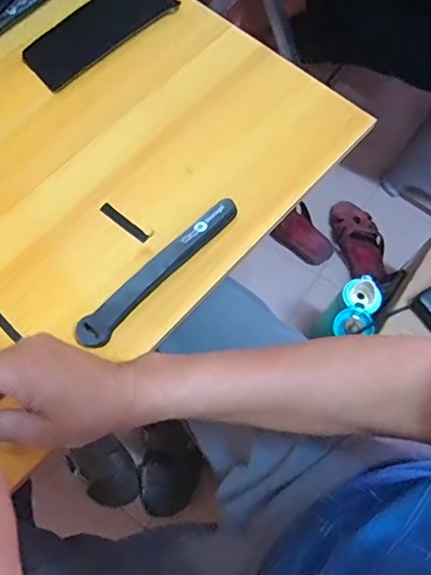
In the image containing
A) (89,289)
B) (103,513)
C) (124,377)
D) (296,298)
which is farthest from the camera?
(296,298)

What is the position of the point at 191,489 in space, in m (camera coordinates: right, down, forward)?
(-0.043, 0.356, 0.844)

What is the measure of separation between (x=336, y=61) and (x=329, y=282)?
1.428ft

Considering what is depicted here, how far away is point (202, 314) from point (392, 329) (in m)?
0.37

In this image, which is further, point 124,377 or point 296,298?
point 296,298

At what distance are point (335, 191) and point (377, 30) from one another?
32.3cm

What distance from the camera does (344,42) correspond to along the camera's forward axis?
93.4cm

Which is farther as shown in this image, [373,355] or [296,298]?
[296,298]

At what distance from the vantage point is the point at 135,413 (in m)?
0.34

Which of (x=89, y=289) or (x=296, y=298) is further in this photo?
(x=296, y=298)

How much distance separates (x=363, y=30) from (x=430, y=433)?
0.78m

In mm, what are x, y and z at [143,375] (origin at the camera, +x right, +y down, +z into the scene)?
(-53, 64, 346)

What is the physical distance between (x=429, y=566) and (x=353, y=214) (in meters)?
0.84

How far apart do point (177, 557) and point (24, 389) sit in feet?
0.96

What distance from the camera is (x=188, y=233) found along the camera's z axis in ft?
1.56

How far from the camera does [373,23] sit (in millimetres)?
861

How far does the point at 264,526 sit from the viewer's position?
17.62 inches

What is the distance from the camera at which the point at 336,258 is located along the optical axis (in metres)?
1.04

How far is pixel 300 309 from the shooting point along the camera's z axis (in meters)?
1.01

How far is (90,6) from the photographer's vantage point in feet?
1.96

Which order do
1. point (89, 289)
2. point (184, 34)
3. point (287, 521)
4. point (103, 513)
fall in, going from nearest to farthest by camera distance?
point (287, 521) → point (89, 289) → point (184, 34) → point (103, 513)

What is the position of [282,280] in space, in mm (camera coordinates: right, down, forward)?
(138, -14, 1017)

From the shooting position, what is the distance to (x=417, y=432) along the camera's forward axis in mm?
354
